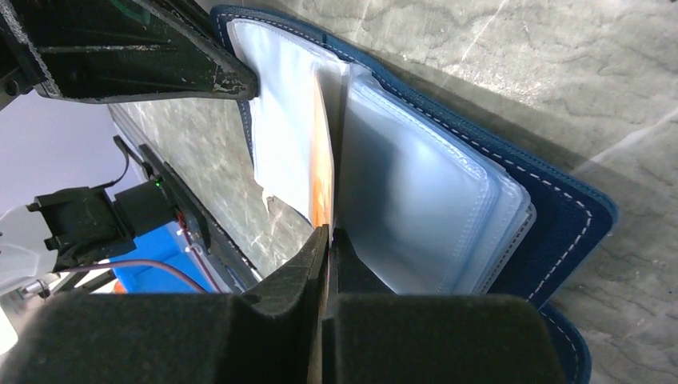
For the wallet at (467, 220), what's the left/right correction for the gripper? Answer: 4 cm to the right
